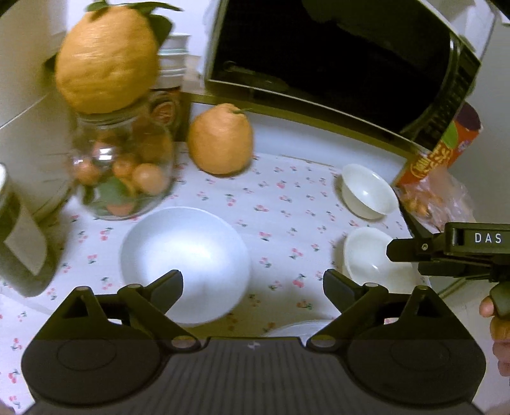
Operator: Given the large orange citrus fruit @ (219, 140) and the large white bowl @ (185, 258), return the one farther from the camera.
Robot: the large orange citrus fruit
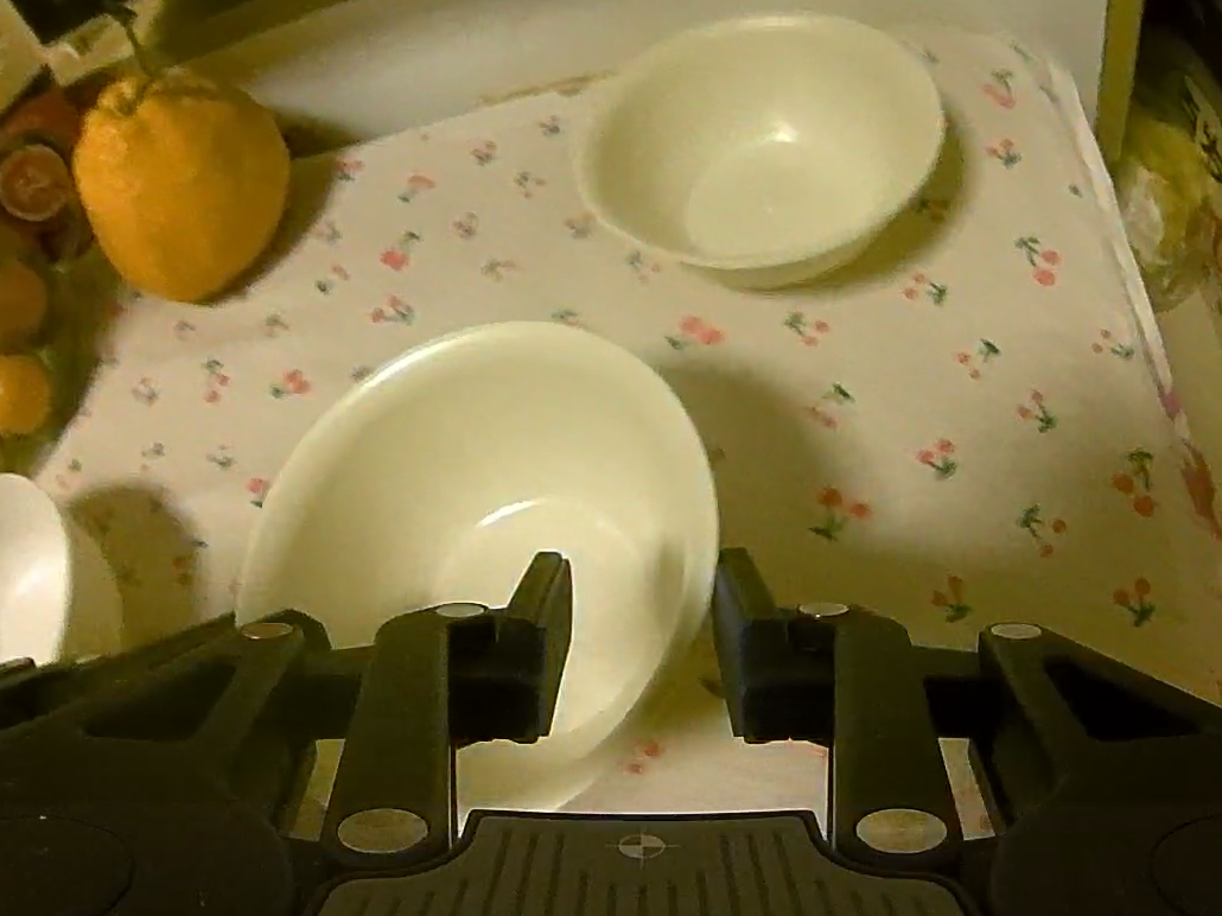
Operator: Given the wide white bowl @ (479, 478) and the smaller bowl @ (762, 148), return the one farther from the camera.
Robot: the smaller bowl
